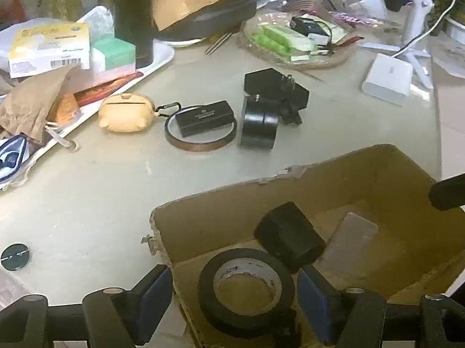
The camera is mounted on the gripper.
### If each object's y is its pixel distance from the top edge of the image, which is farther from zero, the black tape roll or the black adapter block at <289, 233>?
The black tape roll.

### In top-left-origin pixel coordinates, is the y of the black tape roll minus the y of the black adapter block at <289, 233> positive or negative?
Positive.

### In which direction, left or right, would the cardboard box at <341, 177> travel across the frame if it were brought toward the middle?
Left.

